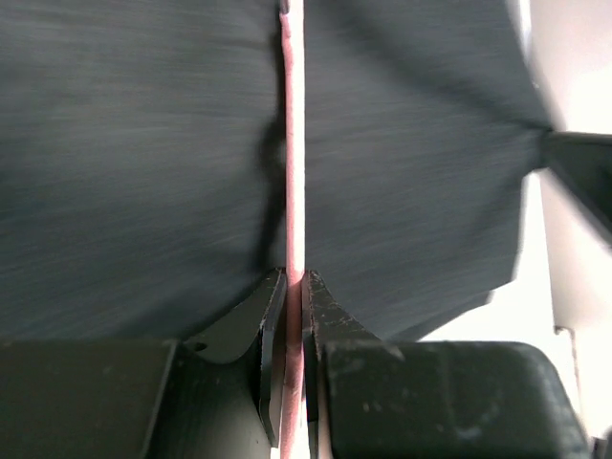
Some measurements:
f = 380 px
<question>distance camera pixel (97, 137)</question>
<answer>It's roughly 10.3 centimetres from the lens.</answer>
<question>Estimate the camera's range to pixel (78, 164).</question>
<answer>About 10.0 centimetres.</answer>
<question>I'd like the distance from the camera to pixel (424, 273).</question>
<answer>It's about 19.0 centimetres away.</answer>
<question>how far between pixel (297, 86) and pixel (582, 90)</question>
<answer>roughly 56.5 centimetres</answer>
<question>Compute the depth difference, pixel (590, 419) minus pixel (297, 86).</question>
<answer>Pixel (590, 419) sits 41.2 centimetres further back.</answer>
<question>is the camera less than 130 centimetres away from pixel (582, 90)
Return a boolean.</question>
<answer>True</answer>
